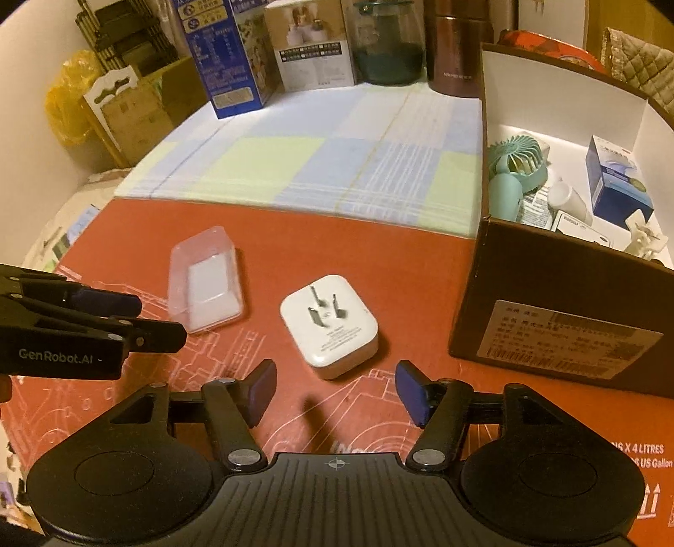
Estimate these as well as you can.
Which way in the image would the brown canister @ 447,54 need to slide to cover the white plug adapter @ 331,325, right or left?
left
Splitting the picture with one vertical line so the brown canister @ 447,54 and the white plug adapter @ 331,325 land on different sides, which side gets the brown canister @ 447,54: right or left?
right
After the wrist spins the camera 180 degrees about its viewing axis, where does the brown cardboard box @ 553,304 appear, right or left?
left
